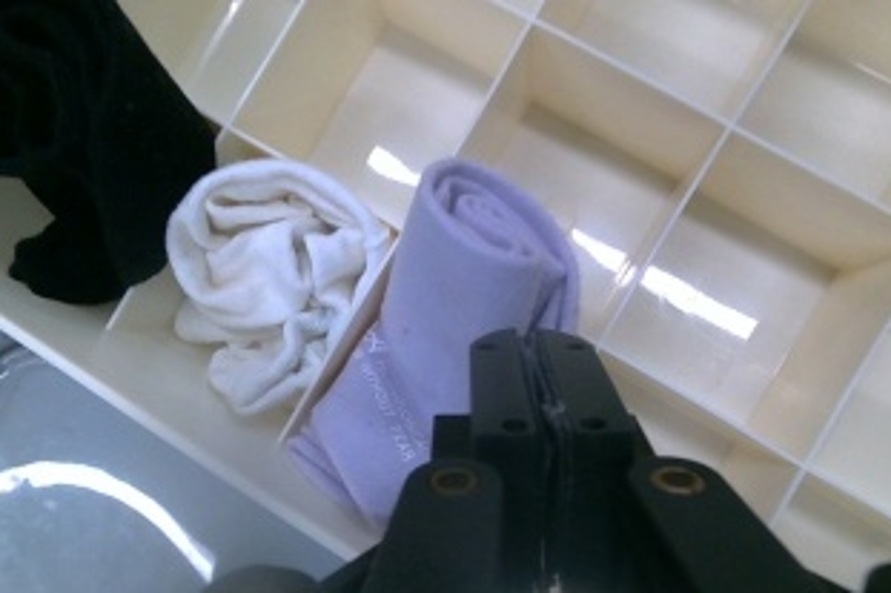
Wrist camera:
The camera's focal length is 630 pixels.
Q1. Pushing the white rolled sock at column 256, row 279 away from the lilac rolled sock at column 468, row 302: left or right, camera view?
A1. left

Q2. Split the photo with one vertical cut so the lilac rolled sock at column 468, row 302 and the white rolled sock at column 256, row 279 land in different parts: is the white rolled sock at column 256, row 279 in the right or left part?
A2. left

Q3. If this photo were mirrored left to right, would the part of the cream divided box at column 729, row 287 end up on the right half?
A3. no

